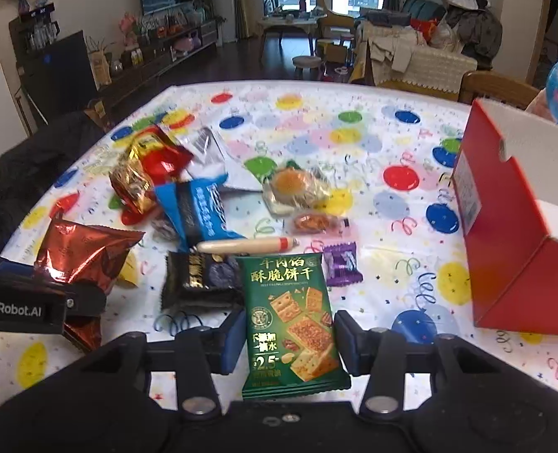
the spot at column 526, row 212 z-depth (m): 0.156
the spot at column 314, row 373 depth (from camera) (m): 0.126
the spot at column 393, row 64 observed depth (m): 1.635
distance the spot at column 248, row 307 to the spot at column 449, row 179 (m): 0.310
greater camera distance (the spot at column 514, row 259, the spot at column 449, row 179): spot at column 449, row 179
